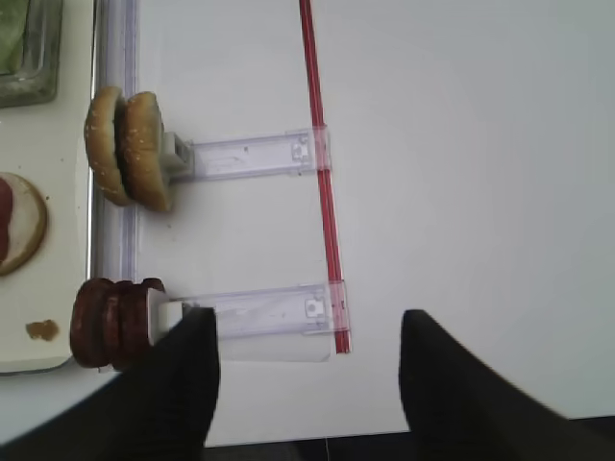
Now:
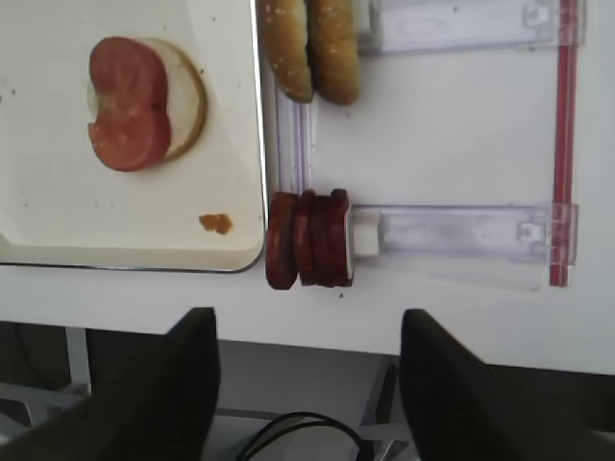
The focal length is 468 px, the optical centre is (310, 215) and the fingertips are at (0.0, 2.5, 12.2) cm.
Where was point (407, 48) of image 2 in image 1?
[214, 175]
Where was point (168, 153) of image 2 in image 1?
[4, 265]
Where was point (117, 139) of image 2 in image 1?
out of view
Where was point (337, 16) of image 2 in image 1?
[141, 135]
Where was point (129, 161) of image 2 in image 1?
out of view
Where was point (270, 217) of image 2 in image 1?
[79, 294]
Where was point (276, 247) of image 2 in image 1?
[81, 317]
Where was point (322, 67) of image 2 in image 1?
[130, 172]
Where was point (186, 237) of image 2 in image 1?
[11, 348]
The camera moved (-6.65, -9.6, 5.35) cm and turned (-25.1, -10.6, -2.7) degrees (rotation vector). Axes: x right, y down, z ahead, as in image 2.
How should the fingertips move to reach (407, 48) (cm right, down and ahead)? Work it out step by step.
Match in image 1: (214, 175)
Lens distortion: small
Corrected for the turn = (214, 175) rotated by (25.1, 10.6, 2.7) degrees = (303, -55)
Shift in x = 303 - 407 = -104 px
Pixels from centre = 303 - 310 = -7 px
Depth = (focal length · move right - pixels from centre · move ahead) / shift = (468 · (-6.65) - (-7) · 5.35) / (-104) = (-3112.2 - (-37.45)) / (-104) = -3074.75 / (-104) = 29.6 cm
Right of the camera = (x - centre x) · depth / focal length = (407 - 310) · 29.6 / 468 = 6.1 cm
Down from the camera = (y - centre y) · depth / focal length = (48 - 215) · 29.6 / 468 = -10.6 cm
Offset = (right, down, depth) - fingertips = (6.1, -10.6, 29.6) - (0.0, 2.5, 12.2) = (6.1, -13.1, 17.4) cm
Would the fingertips close on that exact spot? no
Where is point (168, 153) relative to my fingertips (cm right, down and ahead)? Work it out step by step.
Match in image 1: (4, 265)
Lens distortion: small
Corrected for the turn = (4, 265) rotated by (25.1, 10.6, 2.7) degrees = (106, 46)
Shift in y = 46 - 153 = -107 px
Pixels from centre = 46 - 215 = -169 px
Depth = (focal length · move down - pixels from centre · move ahead) / shift = (468 · (-9.6) - (-169) · 5.35) / (-107) = (-4492.8 - (-904.15)) / (-107) = -3588.65 / (-107) = 33.5 cm
Right of the camera = (x - centre x) · depth / focal length = (168 - 310) · 33.5 / 468 = -10.2 cm
Down from the camera = (y - centre y) · depth / focal length = (153 - 215) · 33.5 / 468 = -4.4 cm
Offset = (right, down, depth) - fingertips = (-10.2, -4.4, 33.5) - (0.0, 2.5, 12.2) = (-10.2, -6.9, 21.3) cm
Would the fingertips close on that exact spot? no
